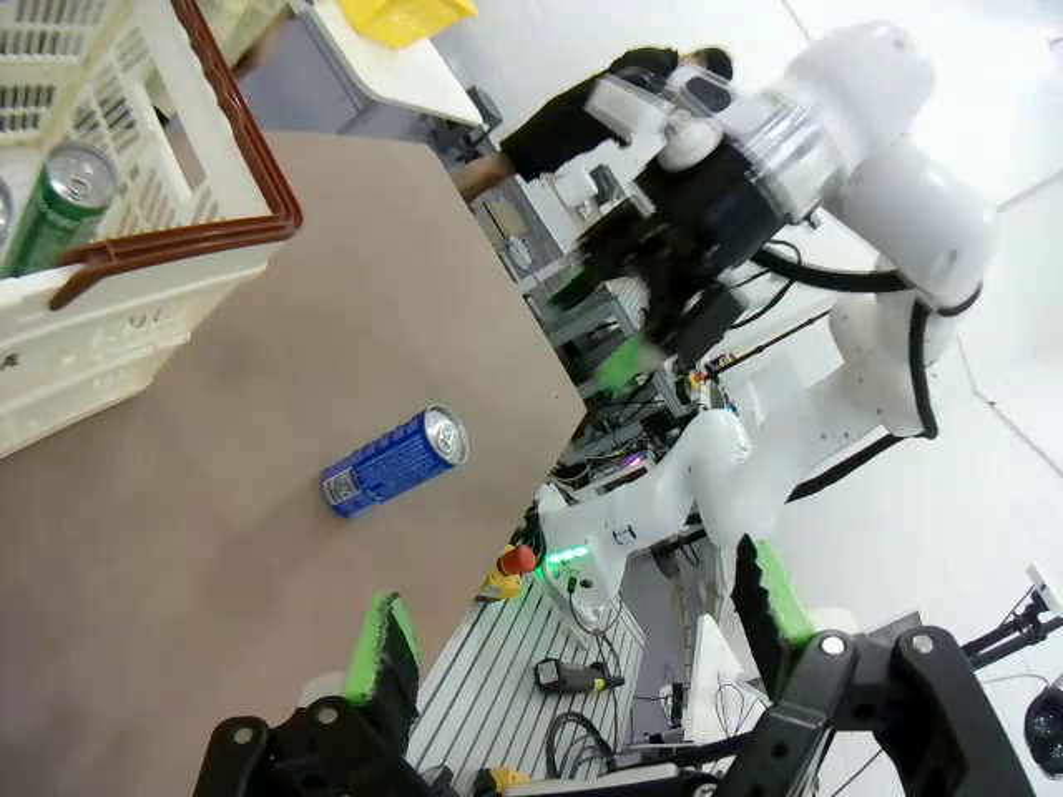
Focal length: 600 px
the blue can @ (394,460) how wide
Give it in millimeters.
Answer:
Looks like 49 millimeters.
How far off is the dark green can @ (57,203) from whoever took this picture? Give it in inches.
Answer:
About 9.3 inches.
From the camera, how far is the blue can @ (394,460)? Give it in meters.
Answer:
0.471 meters from the camera.
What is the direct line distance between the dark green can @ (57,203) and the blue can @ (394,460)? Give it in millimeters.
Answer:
They're about 314 millimeters apart.
